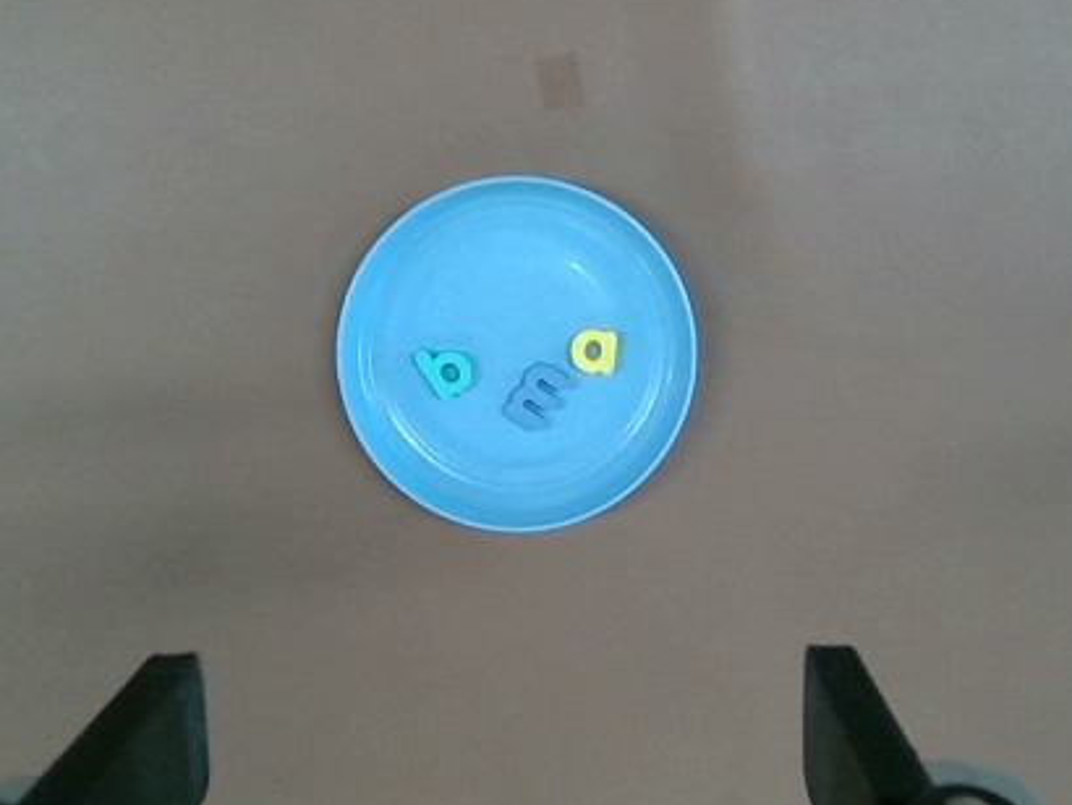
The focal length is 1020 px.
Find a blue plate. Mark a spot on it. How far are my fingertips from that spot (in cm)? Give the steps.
Where the fingertips would meet: at (509, 668), depth ≈ 16.4 cm
Blue plate: at (508, 419), depth ≈ 58.0 cm
Ahead = object depth − fingertip depth = 58.0 − 16.4 = 41.6 cm
Right of the fingertips ≈ -2.6 cm
Down from the fingertips ≈ 1.4 cm
Distance = √(ahead² + right² + down²) = √(41.6² + (-2.6)² + 1.4²) = 41.7 cm
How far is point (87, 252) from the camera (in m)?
0.572
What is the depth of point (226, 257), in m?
0.574
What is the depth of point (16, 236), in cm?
57.0
